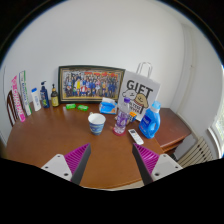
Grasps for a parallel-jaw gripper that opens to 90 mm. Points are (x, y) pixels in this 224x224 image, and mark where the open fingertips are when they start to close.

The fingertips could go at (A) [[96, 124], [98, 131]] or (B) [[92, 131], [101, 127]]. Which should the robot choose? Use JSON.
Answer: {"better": "A", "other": "finger_hits_object"}

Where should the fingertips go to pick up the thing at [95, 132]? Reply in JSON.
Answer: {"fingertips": [[88, 126], [105, 127]]}

